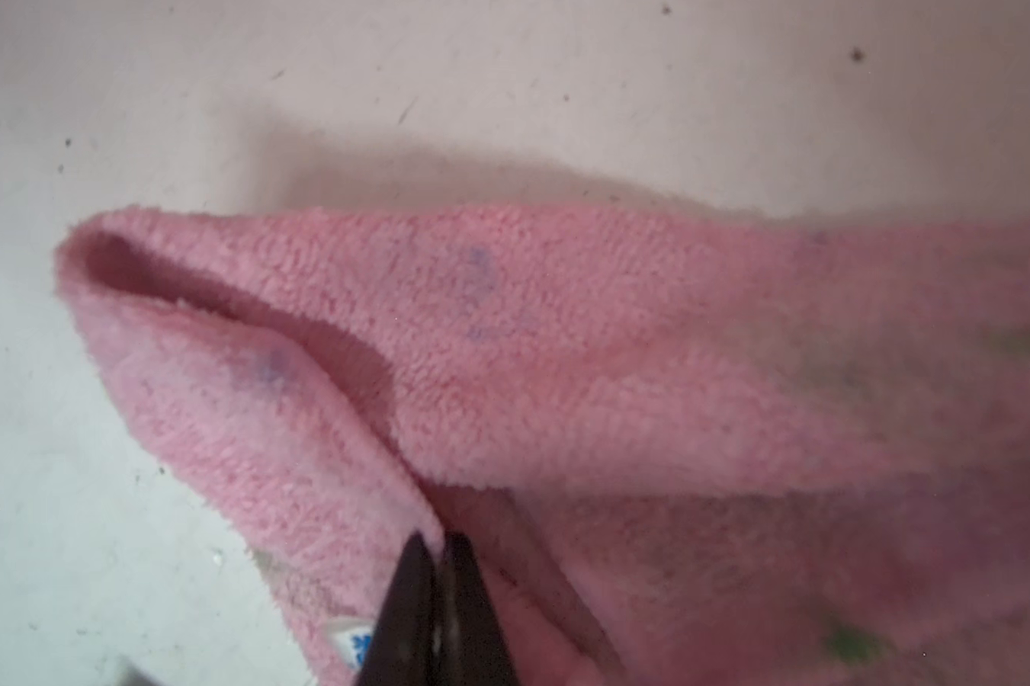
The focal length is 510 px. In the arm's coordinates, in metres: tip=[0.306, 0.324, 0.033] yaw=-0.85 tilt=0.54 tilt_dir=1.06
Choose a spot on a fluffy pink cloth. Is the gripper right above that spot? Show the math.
Fluffy pink cloth: pixel (810, 575)
Where the gripper would land: (463, 519)
Offset right in the picture: about 0.064 m
Offset up in the picture: about 0.003 m
Picture right, in the arm's axes = (cos(yaw), sin(yaw)) = (cos(-0.85), sin(-0.85)) = (0.660, -0.751)
Picture up, in the arm's axes = (-sin(yaw), cos(yaw)) = (0.751, 0.660)
Move = offset right * picture right + offset up * picture up = 0.064 * (0.660, -0.751) + 0.003 * (0.751, 0.660) = (0.044, -0.046) m
New position = tip + move = (0.306, 0.324) + (0.044, -0.046) = (0.350, 0.278) m
Distance to move = sqrt(0.044^2 + (-0.046)^2) = 0.064 m
Lined up (within 0.02 m)? 0.064 >= 0.02, so no
